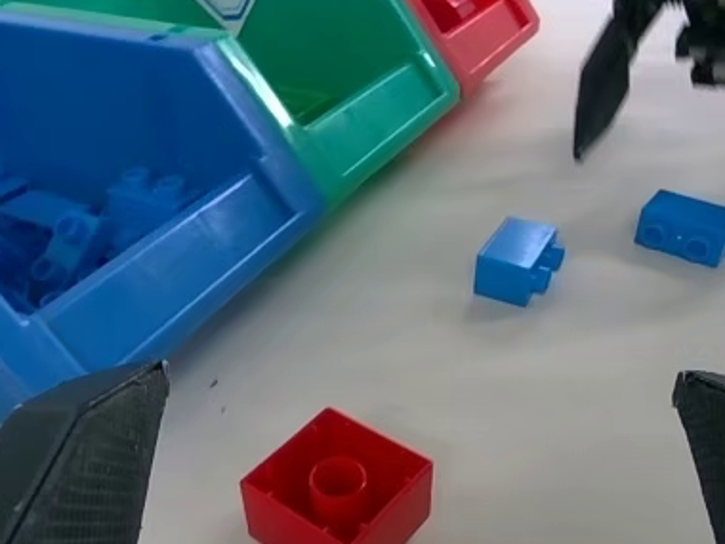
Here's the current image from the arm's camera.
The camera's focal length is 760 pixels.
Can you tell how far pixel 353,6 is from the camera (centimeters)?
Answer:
34.9 cm
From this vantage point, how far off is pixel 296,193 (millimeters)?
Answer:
250 mm
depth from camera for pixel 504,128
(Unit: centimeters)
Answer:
38.1 cm
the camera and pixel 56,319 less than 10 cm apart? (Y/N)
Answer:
N
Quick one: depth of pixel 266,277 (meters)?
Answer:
0.277 m
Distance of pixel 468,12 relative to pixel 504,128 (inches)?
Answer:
3.1 in
